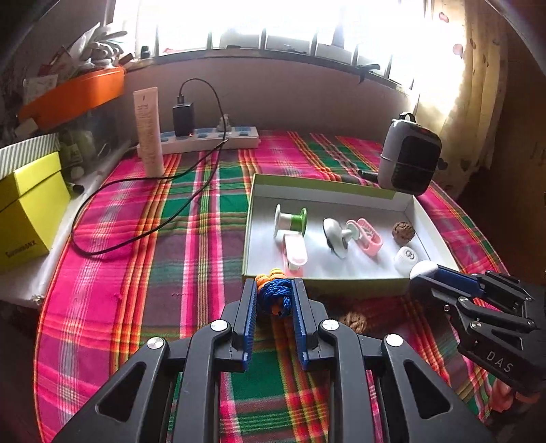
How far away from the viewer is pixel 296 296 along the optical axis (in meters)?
0.101

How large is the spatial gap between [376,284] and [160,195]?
11.20 inches

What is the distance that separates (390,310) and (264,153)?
1.111 feet

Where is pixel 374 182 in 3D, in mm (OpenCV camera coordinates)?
(191, -92, 354)

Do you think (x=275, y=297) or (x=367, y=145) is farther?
(x=367, y=145)

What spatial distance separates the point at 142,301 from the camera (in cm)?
15.7

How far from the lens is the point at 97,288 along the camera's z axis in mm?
153

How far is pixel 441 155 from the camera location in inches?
22.68

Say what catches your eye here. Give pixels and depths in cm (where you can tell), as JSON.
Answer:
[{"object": "green-edged box lid", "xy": [321, 182], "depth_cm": 25.9}, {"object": "tube", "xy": [150, 133], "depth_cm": 24.9}, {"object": "yellow box", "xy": [27, 208]}, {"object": "black cable", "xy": [113, 235]}, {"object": "power strip", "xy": [212, 138], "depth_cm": 36.9}]

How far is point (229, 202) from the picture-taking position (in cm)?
26.4

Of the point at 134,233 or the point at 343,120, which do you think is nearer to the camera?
the point at 134,233

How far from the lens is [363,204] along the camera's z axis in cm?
28.1

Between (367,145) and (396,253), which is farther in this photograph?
(367,145)

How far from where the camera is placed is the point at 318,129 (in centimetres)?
55.8

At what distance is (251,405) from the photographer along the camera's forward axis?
0.111 metres

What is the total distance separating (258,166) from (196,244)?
182 mm

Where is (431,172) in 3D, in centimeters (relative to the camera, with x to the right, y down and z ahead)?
(28.7, -10.7, 29.0)

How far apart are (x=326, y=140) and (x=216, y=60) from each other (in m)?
0.356
